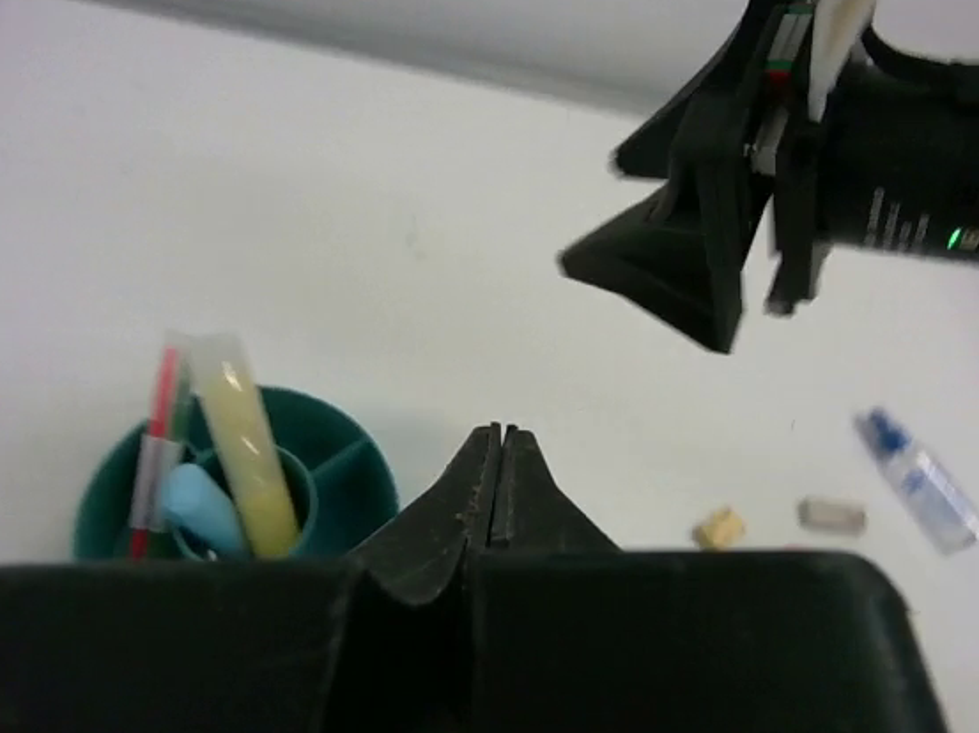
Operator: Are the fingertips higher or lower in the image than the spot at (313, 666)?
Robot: higher
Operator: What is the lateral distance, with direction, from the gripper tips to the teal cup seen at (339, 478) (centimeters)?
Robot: 10.2 centimeters to the left
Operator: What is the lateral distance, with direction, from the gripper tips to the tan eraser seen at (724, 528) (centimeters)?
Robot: 14.4 centimeters to the right
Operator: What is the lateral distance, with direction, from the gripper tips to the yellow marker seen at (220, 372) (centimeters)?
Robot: 13.1 centimeters to the left
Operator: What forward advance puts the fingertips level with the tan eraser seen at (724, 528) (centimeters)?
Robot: ~14.5 centimeters
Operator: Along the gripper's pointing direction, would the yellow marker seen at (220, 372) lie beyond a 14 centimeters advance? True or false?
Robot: false
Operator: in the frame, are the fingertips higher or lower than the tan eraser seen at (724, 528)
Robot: higher
